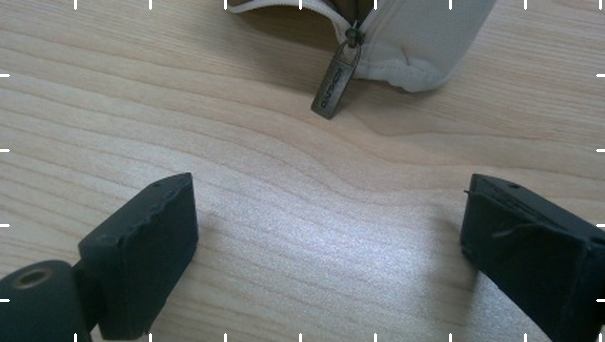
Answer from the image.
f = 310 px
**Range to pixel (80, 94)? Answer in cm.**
13 centimeters

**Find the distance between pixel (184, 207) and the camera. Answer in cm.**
8 centimeters

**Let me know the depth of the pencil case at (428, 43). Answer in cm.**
11 centimeters

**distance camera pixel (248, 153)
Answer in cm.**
12 centimeters

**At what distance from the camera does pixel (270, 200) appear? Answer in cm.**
11 centimeters

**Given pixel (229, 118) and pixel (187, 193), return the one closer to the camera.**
Pixel (187, 193)

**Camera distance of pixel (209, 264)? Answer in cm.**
10 centimeters

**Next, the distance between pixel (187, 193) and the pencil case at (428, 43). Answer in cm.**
9 centimeters

